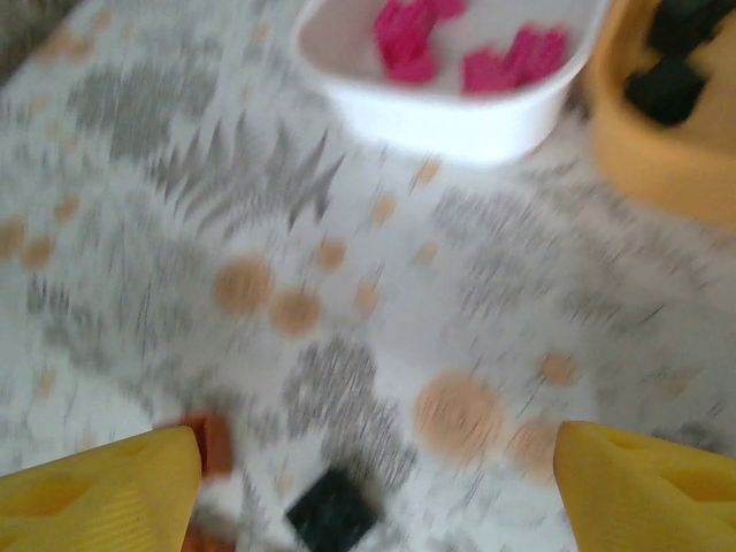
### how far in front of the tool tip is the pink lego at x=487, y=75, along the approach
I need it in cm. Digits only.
21.1

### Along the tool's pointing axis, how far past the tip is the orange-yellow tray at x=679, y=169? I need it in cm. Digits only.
12.1

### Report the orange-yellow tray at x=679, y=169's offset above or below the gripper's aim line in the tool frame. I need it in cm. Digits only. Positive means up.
3.2

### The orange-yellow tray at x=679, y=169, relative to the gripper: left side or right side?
right

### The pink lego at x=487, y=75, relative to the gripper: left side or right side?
right

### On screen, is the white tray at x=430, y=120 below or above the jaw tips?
Above.

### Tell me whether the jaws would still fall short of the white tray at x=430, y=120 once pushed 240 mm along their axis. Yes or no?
No.

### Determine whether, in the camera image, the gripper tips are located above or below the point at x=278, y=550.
Above.

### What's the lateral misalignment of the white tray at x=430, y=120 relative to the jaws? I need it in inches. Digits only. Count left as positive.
-1.2

